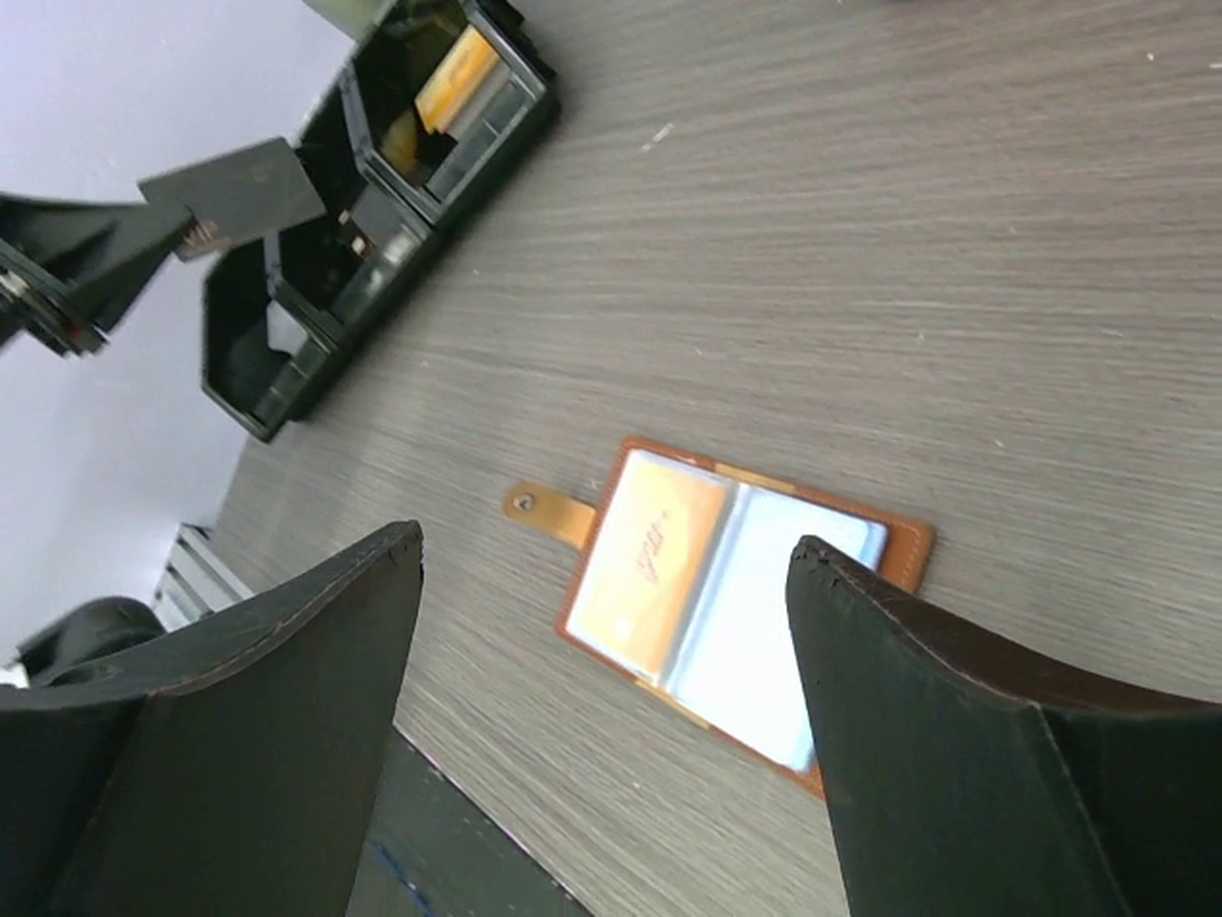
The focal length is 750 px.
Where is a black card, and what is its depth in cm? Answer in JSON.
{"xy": [252, 191], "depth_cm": 43.5}
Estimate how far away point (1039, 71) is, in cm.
28.1
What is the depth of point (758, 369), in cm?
33.2
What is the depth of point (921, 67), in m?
0.316
